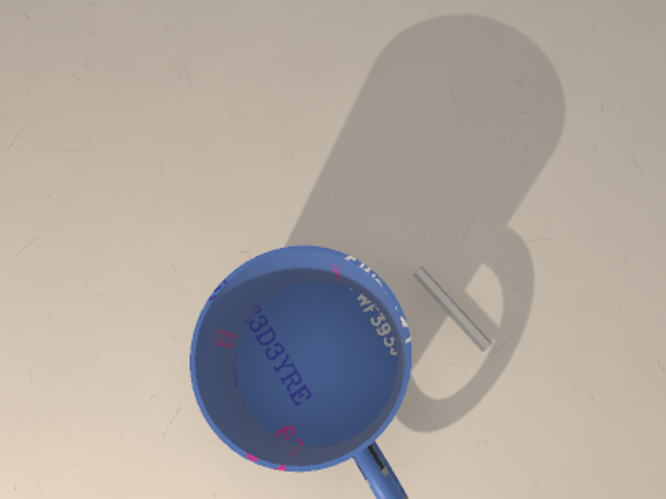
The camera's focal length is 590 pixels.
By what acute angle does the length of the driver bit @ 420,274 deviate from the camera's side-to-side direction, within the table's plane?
approx. 50 degrees
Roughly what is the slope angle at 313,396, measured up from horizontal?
approx. 0 degrees
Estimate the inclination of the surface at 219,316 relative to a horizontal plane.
approx. 90 degrees
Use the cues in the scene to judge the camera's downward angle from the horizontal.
approx. 76 degrees
